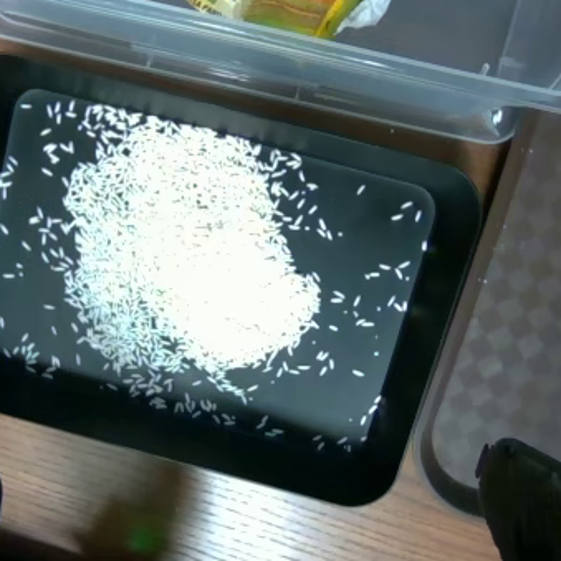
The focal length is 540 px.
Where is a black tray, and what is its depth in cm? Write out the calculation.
Pixel: (341, 475)
Edges: (142, 449), (231, 112)
Apparent size = √((231 - 142)² + (449 - 112)²) = 349 px
Real size ≈ 19.7 cm
Distance = focal length · real size / apparent size = 540 · 19.7 / 349 = 30.5 cm
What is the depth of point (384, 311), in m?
0.309
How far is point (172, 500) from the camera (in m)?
0.338
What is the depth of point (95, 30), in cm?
28.7
